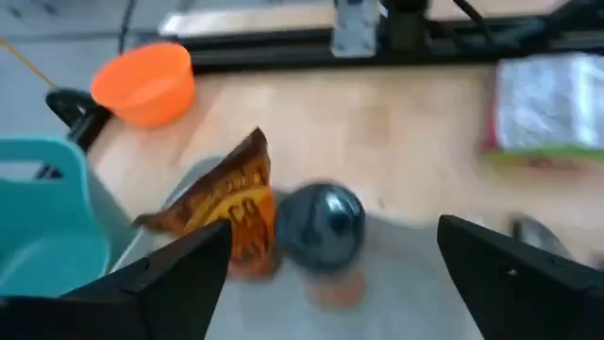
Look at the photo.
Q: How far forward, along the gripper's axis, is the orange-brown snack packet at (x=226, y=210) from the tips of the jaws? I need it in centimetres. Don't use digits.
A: Five centimetres
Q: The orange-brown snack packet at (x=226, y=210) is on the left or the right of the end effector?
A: Left
